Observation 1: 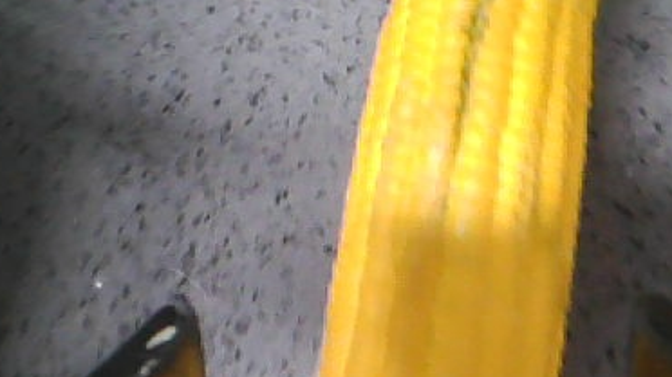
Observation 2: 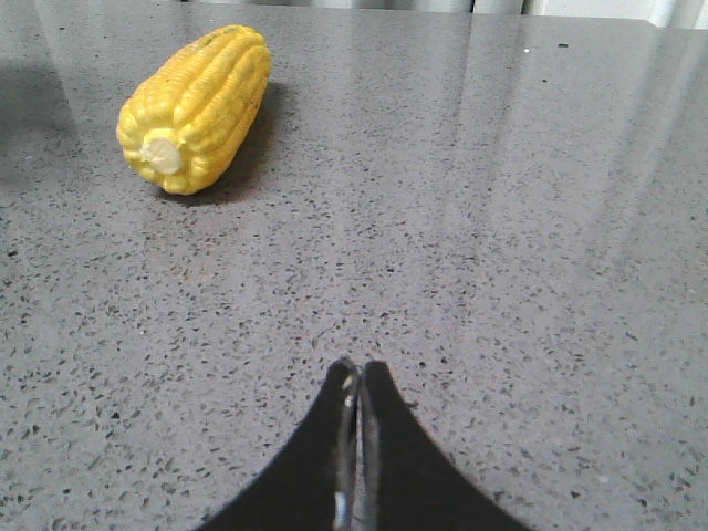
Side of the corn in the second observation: left.
